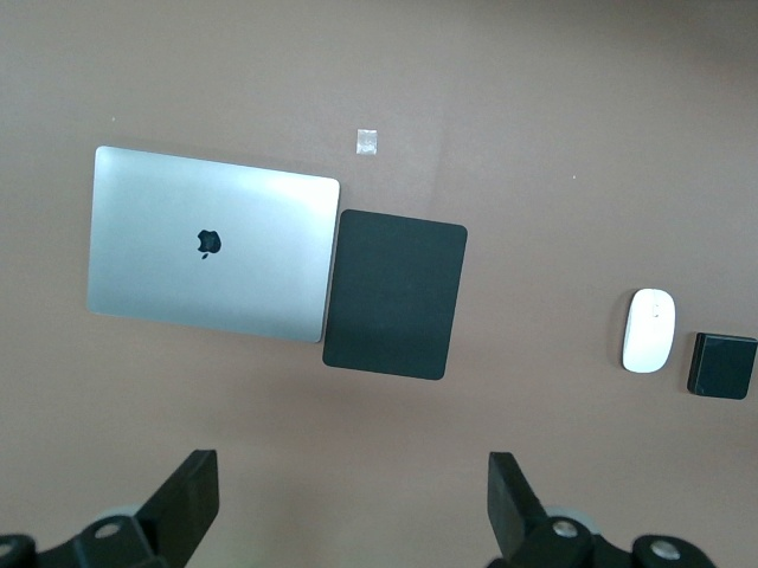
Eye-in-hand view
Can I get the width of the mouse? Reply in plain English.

62 millimetres, roughly.

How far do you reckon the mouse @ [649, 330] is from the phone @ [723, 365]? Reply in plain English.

I get 120 millimetres.

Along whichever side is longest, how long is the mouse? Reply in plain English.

It measures roughly 112 millimetres.

